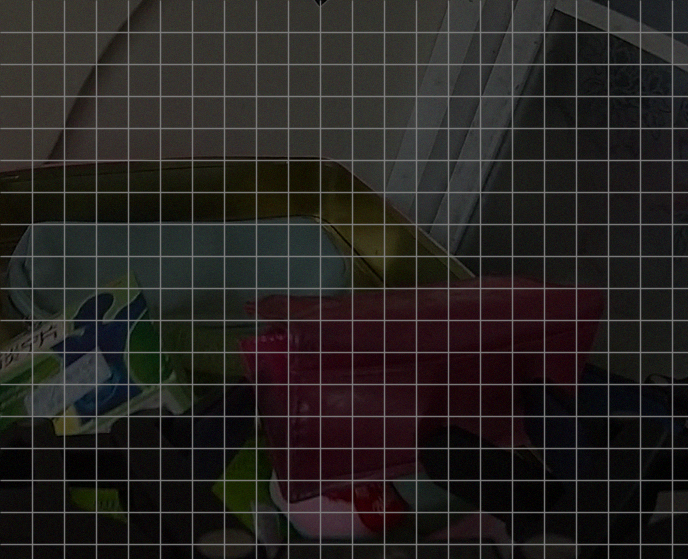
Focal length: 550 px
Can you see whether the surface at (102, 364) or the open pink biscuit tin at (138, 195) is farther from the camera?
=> the open pink biscuit tin at (138, 195)
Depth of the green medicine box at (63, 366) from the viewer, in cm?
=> 20.2 cm
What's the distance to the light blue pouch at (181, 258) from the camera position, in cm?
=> 33.9 cm
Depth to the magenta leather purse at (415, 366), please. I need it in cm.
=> 12.2 cm
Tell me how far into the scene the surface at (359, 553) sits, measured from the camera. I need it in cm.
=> 6.2 cm
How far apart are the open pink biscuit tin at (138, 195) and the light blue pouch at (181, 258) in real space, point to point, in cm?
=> 6.7 cm
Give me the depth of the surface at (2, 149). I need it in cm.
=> 33.3 cm
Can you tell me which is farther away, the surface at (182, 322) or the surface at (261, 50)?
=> the surface at (261, 50)
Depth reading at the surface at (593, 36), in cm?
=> 45.1 cm
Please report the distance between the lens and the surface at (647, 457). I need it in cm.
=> 7.8 cm
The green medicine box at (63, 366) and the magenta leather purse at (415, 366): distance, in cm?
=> 15.4 cm
